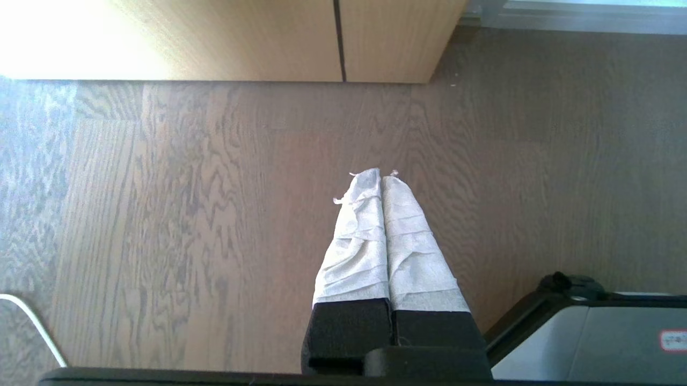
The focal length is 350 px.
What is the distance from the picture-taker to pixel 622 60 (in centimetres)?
68.4

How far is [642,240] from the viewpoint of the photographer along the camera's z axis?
661 millimetres

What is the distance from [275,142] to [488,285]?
19.43 inches

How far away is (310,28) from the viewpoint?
1.625 feet

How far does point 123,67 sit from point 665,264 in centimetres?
108.1

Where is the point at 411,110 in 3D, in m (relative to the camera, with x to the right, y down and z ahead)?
(0.130, -0.171, 0.687)

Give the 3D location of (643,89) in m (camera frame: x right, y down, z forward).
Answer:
(0.585, -0.212, 0.679)

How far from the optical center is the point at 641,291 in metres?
0.654

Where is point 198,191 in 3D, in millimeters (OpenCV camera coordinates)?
(-289, -11, 685)

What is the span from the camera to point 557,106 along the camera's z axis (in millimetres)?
681

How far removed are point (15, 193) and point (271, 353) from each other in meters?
0.606

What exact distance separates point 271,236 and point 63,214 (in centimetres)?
42.5

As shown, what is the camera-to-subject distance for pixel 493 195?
673mm

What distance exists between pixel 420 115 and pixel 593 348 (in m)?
0.462

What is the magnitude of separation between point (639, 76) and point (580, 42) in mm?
131

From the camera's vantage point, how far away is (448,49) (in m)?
0.695

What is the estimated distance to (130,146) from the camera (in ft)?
2.277

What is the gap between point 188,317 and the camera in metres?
0.670
